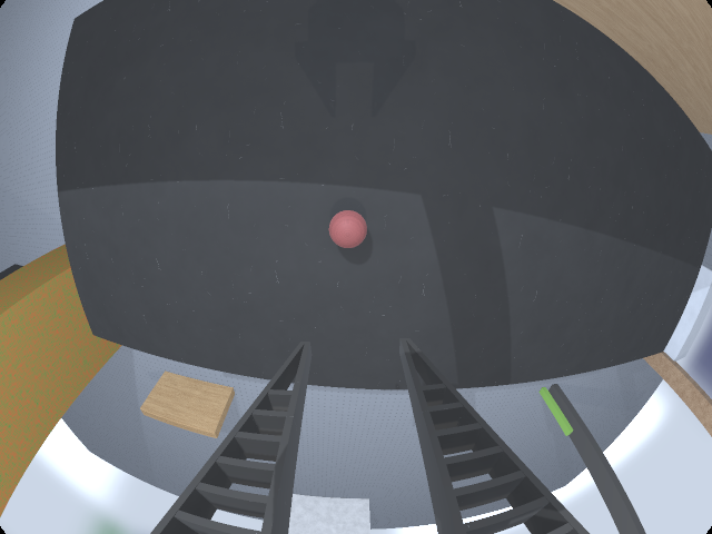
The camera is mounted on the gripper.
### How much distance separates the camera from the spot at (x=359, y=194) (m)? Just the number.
0.311

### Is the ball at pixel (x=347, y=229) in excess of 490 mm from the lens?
No.

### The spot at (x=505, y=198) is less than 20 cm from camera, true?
No.

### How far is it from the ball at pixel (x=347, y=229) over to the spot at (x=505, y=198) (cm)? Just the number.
21.1

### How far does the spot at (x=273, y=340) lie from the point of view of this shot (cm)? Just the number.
39.2

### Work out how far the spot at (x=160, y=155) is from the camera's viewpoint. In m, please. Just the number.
0.280

